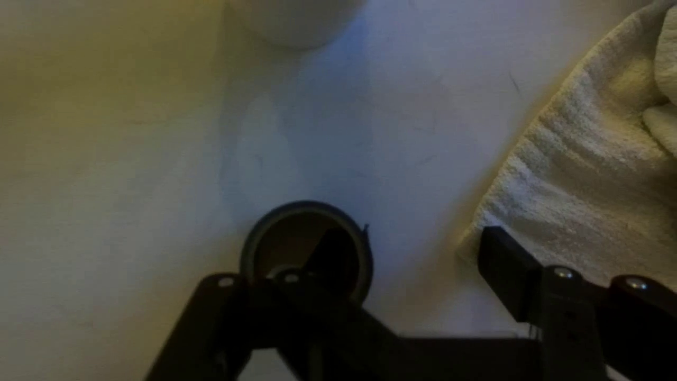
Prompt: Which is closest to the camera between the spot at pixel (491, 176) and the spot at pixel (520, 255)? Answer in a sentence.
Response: Checking the spot at pixel (491, 176) against the spot at pixel (520, 255), the one with less depth is the spot at pixel (520, 255).

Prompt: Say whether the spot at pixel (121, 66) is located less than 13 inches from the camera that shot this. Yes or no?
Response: yes

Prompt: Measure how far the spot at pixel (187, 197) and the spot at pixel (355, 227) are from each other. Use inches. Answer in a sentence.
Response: A straight line from the spot at pixel (187, 197) to the spot at pixel (355, 227) would be 2.7 inches long.

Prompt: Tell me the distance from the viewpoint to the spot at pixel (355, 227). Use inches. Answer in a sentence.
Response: Judging by eye, the spot at pixel (355, 227) is 6.4 inches from the camera.

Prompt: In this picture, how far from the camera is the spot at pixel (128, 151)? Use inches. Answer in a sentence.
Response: The depth of the spot at pixel (128, 151) is 6.1 inches.

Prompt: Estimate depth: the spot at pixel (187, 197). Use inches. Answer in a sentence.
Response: Measured from the camera, the spot at pixel (187, 197) is 6.2 inches away.

